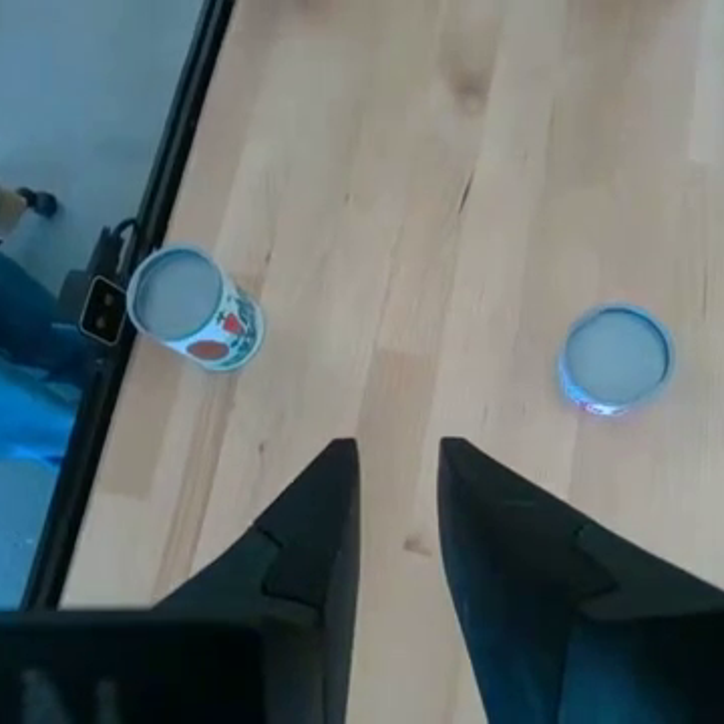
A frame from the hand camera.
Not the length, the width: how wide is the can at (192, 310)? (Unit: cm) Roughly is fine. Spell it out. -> Six centimetres
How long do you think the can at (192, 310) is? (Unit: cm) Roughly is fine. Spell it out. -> Ten centimetres
